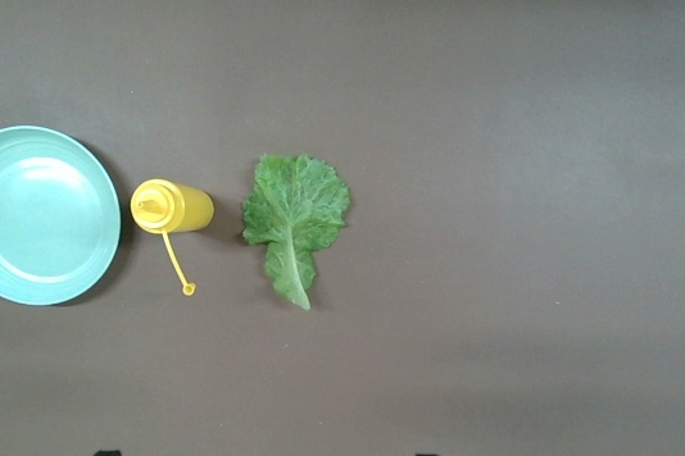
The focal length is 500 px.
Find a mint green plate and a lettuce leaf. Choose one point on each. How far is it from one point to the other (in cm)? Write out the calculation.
Mint green plate: at (30, 199), depth ≈ 56.7 cm
Lettuce leaf: at (298, 200), depth ≈ 55.0 cm
Offset across the image ≈ 30.9 cm
Depth offset = 56.7 - 55.0 = 1.7 cm
Straight-line distance = √(offset across the image² + depth offset²) = √(30.9² + 1.7²) = 30.9 cm
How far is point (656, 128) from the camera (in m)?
0.547
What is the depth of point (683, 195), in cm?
55.7
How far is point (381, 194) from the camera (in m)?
0.564
